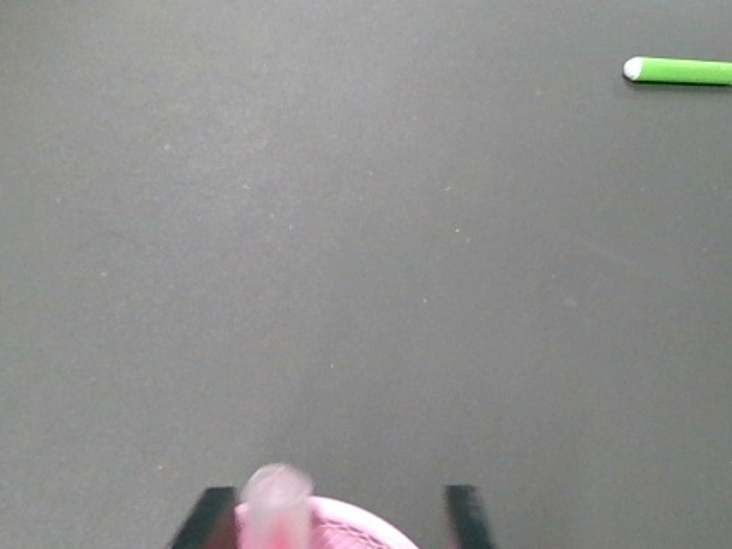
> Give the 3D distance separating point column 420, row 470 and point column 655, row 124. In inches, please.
Roughly 12.1in in a straight line.
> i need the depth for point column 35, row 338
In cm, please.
About 27.4cm from the camera.
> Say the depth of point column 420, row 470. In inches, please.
Estimated at 11.2in.
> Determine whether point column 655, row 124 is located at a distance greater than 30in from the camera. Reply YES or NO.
NO.
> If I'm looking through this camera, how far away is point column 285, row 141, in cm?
Around 36.3cm.
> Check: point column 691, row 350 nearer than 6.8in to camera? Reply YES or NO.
NO.
